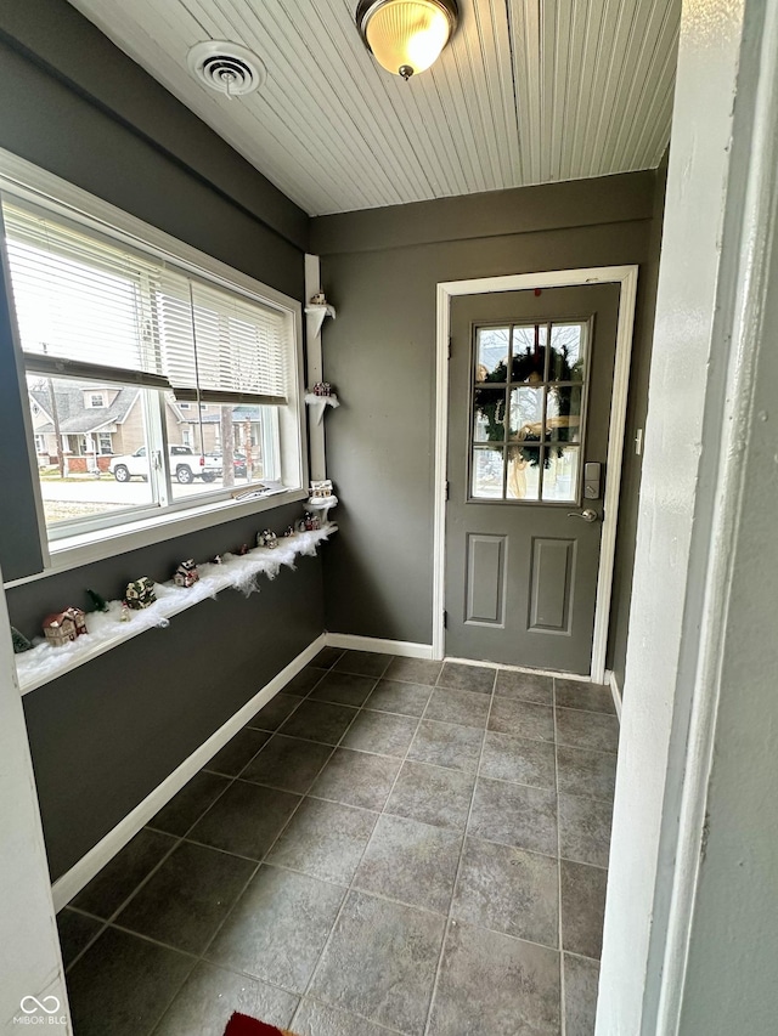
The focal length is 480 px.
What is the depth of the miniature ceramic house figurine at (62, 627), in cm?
137.8
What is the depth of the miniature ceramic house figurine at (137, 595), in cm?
163.7
